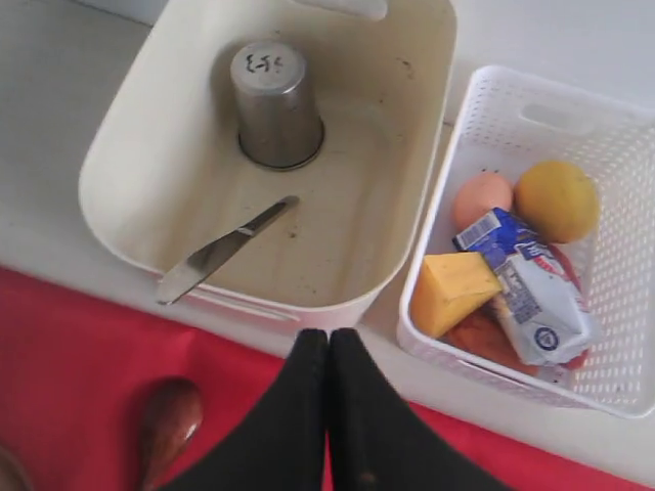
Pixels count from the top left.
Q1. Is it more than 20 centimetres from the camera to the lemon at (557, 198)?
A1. yes

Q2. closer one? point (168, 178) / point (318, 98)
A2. point (168, 178)

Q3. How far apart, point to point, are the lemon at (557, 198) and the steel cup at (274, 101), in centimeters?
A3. 21.3 centimetres

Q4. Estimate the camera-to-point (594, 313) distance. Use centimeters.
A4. 36.4 centimetres

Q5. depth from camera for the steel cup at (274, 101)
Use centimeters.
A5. 36.6 centimetres

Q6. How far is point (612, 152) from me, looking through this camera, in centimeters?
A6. 39.0 centimetres

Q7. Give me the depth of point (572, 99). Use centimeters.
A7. 36.5 centimetres

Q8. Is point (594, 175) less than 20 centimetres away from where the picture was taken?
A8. no

